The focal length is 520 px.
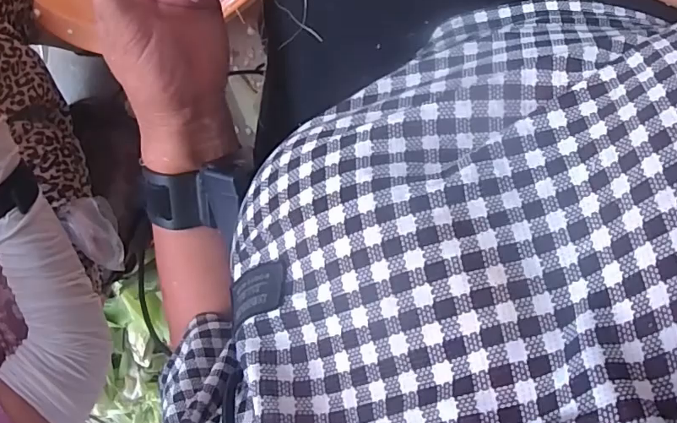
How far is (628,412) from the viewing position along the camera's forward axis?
0.116 m

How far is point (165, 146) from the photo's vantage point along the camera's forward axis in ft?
0.923

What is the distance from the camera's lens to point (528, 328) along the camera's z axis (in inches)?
6.15

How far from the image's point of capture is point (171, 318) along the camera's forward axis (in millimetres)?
344

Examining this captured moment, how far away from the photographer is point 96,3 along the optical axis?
229 mm

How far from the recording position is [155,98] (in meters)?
0.263

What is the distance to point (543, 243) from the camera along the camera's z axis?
6.67 inches

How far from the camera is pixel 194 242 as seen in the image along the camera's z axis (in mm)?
314

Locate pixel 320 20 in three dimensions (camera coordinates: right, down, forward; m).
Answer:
(-0.012, -0.110, 0.287)

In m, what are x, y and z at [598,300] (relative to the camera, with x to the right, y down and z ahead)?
(0.081, 0.031, 0.148)

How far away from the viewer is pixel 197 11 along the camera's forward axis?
0.287 metres
